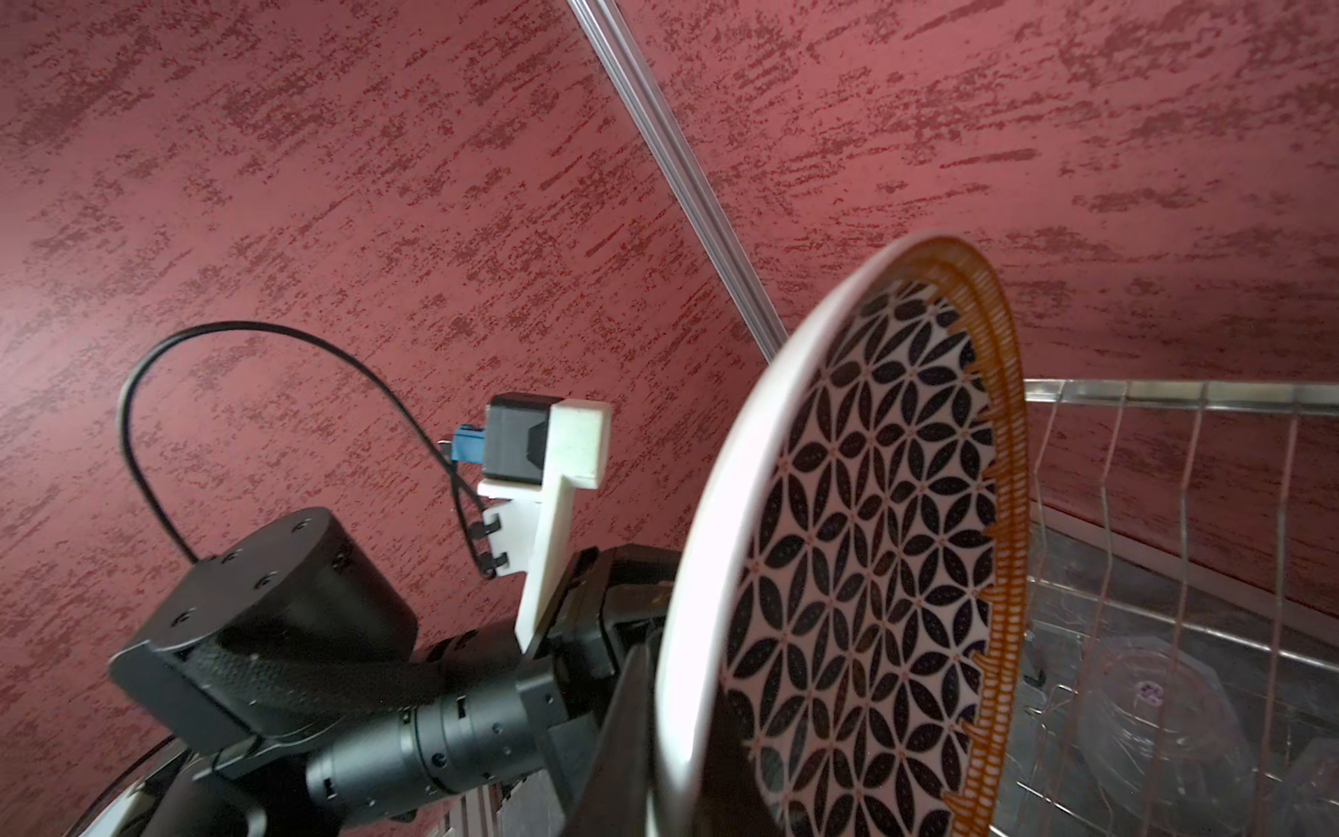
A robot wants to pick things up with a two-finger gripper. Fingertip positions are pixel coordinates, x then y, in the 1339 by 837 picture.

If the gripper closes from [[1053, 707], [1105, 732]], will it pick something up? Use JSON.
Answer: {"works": false, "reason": "off_balance"}

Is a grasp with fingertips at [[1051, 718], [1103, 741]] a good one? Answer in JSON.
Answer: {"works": false, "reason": "slips"}

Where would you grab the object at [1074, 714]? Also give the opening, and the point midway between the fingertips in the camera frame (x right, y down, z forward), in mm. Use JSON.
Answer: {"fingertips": [[1067, 651], [1110, 669]], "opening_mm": 29, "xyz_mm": [372, 206, 409]}

